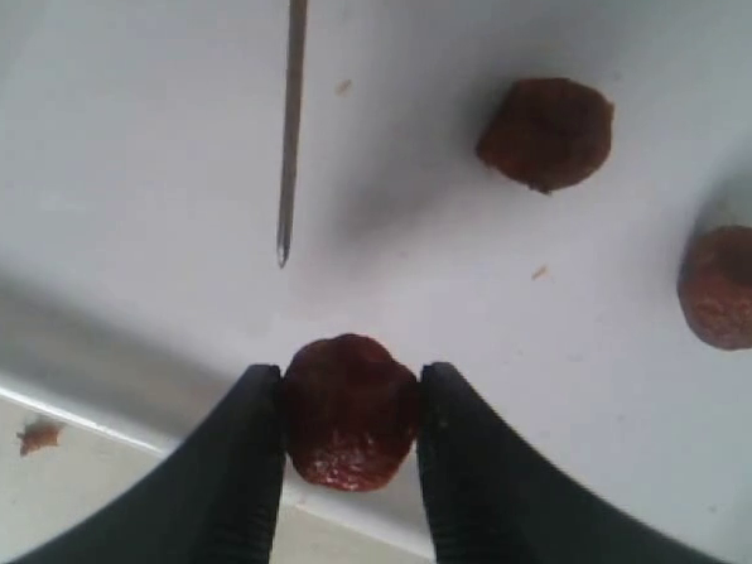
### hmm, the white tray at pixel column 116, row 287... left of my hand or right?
Left.

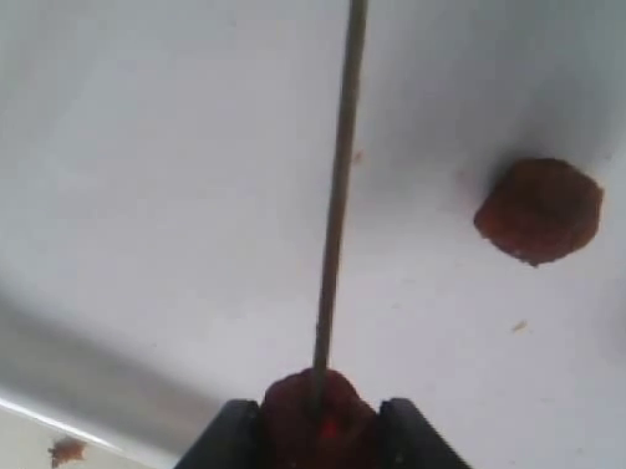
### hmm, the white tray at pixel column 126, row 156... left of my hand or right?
Left.

